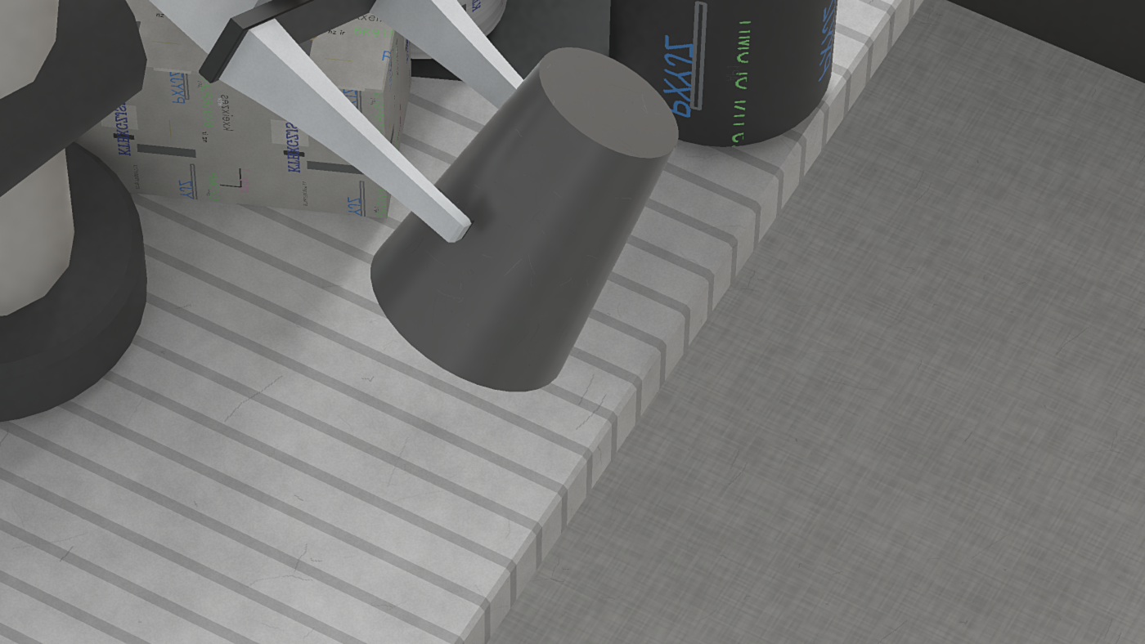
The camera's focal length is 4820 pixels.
What distance is pixel <124, 249> from the camera at?
[a] 0.40 metres
[b] 1.84 metres
[c] 0.85 metres
[d] 0.18 metres
Answer:
[b]
Could you figure out which of pixel <128, 266> and pixel <430, 50> is farther away?
[a] pixel <128, 266>
[b] pixel <430, 50>
Answer:
[a]
Let me check the distance from pixel <128, 266> to the cup near <530, 223>.
[a] 0.22 metres
[b] 0.40 metres
Answer:
[b]
Give an estimate of the distance between pixel <430, 50> and pixel <708, 12>.
[a] 0.32 metres
[b] 0.18 metres
Answer:
[a]
Which is closer to the camera if you compare pixel <150, 163> and the cup near <530, 223>?
[a] pixel <150, 163>
[b] the cup near <530, 223>
Answer:
[b]
